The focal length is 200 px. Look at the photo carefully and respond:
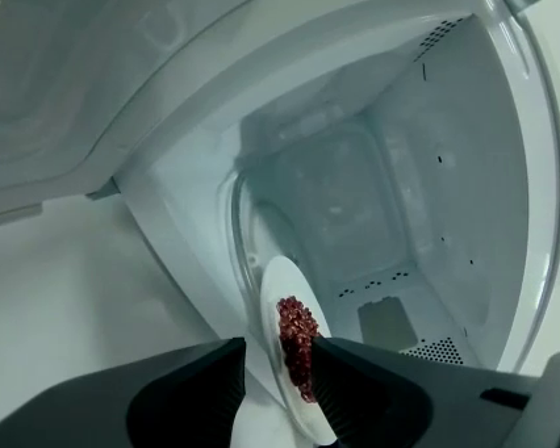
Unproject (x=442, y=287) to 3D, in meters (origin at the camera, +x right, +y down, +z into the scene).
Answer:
(0.234, 0.087, 0.230)

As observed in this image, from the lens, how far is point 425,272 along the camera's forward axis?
27.6 centimetres

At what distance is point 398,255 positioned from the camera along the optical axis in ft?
1.067

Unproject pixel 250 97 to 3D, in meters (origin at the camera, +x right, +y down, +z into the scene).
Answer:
(-0.013, -0.058, 0.083)

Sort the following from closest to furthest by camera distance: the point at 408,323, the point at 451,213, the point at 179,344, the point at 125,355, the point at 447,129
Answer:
the point at 125,355
the point at 179,344
the point at 447,129
the point at 451,213
the point at 408,323

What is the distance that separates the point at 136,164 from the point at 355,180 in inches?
11.68

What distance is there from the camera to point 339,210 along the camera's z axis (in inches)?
12.79

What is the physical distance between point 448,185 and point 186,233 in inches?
9.81

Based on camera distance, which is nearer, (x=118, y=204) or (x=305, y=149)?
(x=118, y=204)

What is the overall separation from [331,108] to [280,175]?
130mm

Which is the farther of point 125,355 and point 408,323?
point 408,323

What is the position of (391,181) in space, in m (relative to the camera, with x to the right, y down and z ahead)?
(0.177, -0.069, 0.292)

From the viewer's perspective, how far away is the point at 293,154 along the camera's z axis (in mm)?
310

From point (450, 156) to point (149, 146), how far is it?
9.32 inches

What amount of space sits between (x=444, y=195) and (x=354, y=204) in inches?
5.68

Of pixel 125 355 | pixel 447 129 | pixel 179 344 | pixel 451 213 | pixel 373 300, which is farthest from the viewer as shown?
pixel 373 300

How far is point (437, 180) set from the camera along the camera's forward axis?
19.4 centimetres

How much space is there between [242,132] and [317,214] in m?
0.202

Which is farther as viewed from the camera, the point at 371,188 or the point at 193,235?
the point at 371,188

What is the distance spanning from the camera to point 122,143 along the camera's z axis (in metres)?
0.063

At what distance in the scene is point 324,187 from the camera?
31.9cm

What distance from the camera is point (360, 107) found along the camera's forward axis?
23.9 centimetres

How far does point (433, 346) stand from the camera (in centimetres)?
17.8
